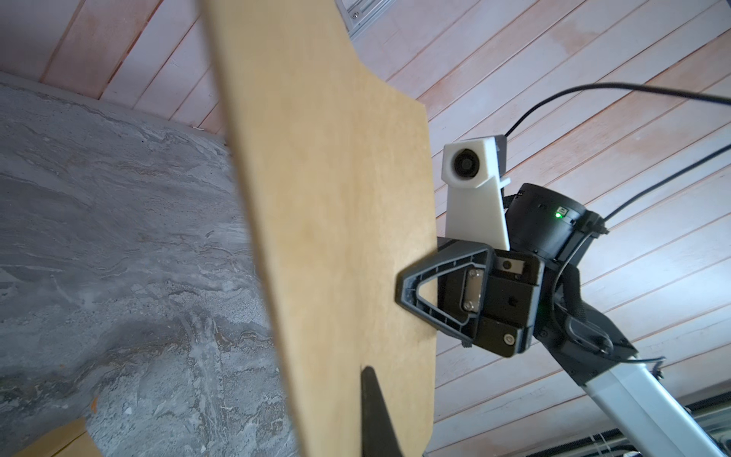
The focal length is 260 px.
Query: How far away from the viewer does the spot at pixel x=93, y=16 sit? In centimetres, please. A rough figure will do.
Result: I'd estimate 33 centimetres.
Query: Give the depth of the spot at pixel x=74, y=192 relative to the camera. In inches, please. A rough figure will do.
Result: That's 12 inches.
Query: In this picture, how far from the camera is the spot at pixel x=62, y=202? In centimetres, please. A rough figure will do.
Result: Estimated at 28 centimetres.
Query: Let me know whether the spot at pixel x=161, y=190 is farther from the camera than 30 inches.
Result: no
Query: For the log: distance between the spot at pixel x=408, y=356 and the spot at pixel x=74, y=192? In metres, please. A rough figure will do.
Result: Best guess: 0.41 metres.
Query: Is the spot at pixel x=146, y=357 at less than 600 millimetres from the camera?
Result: yes
